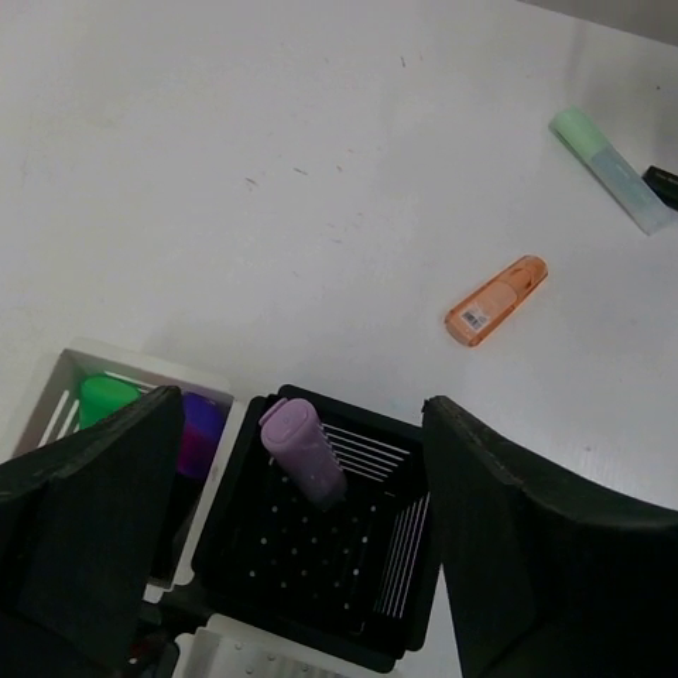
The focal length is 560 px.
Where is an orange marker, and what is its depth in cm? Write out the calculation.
Position in the image: (471, 321)
Edge pixels: (484, 283), (510, 312)
Size in pixels = √((510 − 484)² + (312 − 283)²) = 39 px
True size ≈ 2.5 cm
Depth = focal length × true size / size in pixels = 560 × 2.5 / 39 = 35.9 cm
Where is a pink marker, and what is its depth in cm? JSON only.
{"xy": [295, 438], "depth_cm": 20.6}
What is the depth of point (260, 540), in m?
0.297
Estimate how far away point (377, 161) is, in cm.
41.3
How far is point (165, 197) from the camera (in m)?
0.388
